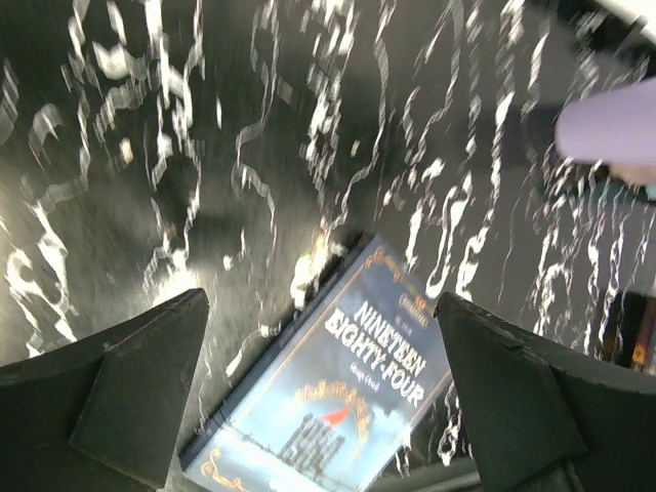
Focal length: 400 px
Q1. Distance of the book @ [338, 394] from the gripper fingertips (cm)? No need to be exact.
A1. 18 cm

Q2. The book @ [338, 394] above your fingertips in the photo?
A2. no

